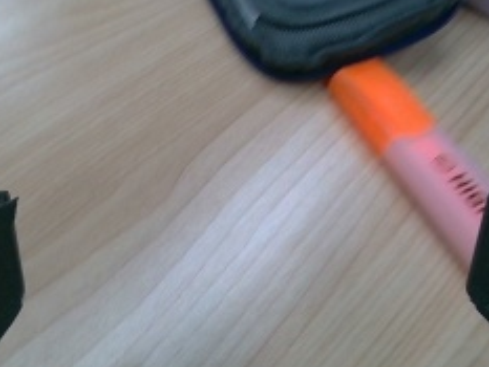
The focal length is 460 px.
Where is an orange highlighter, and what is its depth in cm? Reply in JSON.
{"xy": [445, 185], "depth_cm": 15.6}
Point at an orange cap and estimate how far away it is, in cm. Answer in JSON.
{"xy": [391, 116], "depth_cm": 17.1}
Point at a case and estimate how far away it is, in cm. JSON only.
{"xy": [322, 15], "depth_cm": 19.2}
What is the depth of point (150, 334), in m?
0.144
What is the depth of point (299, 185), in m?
0.172
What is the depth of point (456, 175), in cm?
15.8
